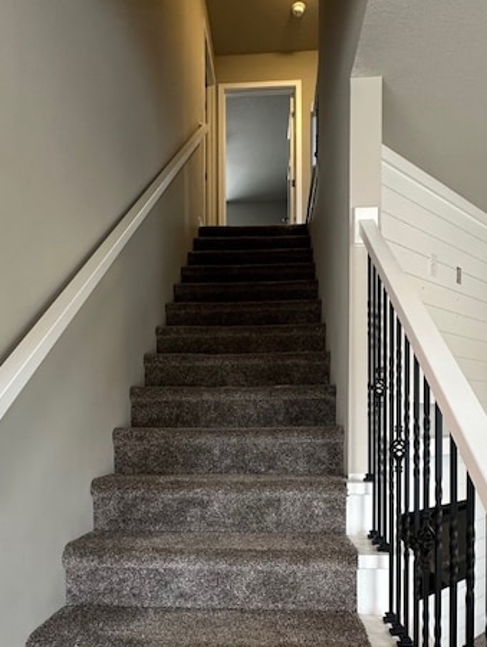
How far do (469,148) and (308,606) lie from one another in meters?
2.11

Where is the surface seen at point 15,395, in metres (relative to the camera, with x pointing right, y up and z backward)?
(-0.49, -0.16, -1.30)

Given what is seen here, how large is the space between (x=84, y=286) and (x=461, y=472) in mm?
2136

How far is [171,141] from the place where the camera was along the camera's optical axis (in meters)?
3.96

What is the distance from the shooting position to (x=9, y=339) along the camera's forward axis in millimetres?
1516

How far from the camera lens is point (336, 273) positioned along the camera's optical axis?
2727 mm

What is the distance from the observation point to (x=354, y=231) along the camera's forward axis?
90.6 inches

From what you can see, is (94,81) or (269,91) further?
(269,91)

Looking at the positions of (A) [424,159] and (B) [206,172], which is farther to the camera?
(B) [206,172]

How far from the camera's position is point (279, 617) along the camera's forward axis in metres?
1.64

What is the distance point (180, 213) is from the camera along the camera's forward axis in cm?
424

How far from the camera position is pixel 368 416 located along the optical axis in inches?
83.2

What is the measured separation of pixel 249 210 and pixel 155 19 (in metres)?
6.99

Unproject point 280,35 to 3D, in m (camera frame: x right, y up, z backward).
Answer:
(0.37, 2.77, -6.65)

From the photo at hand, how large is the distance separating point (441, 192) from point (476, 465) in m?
2.53

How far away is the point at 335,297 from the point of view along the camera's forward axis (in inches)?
108

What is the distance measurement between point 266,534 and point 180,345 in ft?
4.74

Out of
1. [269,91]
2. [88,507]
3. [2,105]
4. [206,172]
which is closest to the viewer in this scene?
[2,105]

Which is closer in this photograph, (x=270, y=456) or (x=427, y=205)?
(x=270, y=456)

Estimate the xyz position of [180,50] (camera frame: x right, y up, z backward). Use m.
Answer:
(-0.42, 1.75, -4.43)

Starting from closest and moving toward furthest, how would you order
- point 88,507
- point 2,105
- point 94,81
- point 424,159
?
point 2,105, point 88,507, point 94,81, point 424,159

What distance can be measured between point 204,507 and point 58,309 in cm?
87

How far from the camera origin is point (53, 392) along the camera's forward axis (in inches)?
71.6
